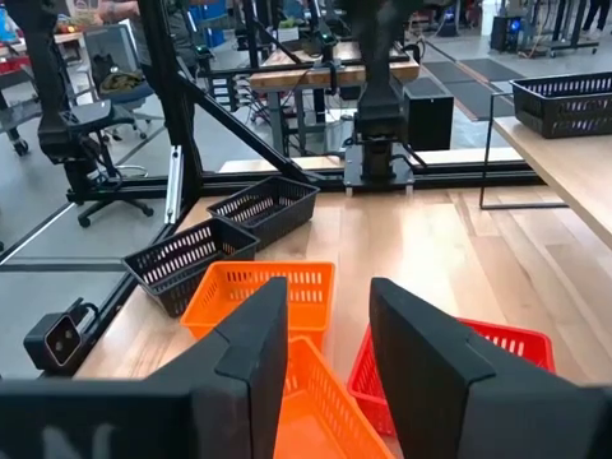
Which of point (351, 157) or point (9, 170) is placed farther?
point (9, 170)

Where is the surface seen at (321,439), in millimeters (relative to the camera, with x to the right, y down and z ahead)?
(13, 181, 355)

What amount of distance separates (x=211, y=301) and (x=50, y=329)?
0.172 meters

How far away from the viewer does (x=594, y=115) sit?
503 mm

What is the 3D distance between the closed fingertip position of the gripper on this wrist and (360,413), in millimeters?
235

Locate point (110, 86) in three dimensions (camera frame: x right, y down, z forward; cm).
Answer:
(-168.3, -123.2, 343.4)

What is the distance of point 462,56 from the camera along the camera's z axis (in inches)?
205.08

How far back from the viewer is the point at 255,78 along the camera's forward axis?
1.976m

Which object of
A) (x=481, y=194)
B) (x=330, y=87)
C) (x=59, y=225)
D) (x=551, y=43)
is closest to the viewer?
(x=481, y=194)

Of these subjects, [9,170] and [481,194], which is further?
[9,170]

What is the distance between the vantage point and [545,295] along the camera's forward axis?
0.497 metres

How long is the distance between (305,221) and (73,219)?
2.851 metres

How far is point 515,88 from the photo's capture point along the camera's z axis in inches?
22.19

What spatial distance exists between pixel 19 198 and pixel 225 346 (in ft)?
13.457

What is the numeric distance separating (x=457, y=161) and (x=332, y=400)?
0.621 meters

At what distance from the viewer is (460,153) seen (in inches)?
34.29

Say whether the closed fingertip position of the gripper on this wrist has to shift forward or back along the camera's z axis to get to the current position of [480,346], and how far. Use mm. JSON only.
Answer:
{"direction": "back", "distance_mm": 39}

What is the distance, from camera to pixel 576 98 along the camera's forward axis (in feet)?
1.613

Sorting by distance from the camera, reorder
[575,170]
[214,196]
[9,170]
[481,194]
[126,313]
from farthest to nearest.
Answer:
[9,170]
[214,196]
[481,194]
[126,313]
[575,170]

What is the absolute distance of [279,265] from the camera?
491 mm

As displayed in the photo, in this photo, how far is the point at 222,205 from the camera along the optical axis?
2.221 feet

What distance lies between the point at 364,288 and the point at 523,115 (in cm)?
31.9

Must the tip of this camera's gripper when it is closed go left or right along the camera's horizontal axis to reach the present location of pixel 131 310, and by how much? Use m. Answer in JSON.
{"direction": "left", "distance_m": 0.236}

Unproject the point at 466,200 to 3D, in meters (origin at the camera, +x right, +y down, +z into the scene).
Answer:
(0.273, -0.049, 0.714)

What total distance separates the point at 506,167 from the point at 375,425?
59.5 centimetres

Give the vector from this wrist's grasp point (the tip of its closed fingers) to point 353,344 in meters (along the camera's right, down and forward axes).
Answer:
(0.045, 0.107, 0.340)

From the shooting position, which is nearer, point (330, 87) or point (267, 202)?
point (267, 202)
